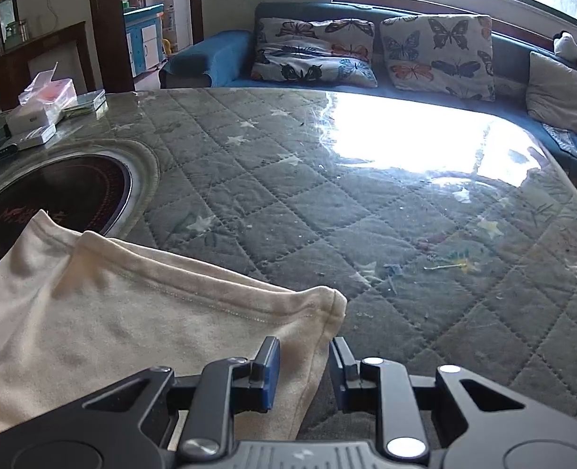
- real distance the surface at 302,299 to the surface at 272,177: 14.8 cm.
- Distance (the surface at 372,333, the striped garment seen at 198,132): Striped garment not visible.
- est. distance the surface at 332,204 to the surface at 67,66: 276.0 cm.
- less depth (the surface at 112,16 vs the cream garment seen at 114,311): The cream garment seen at 114,311.
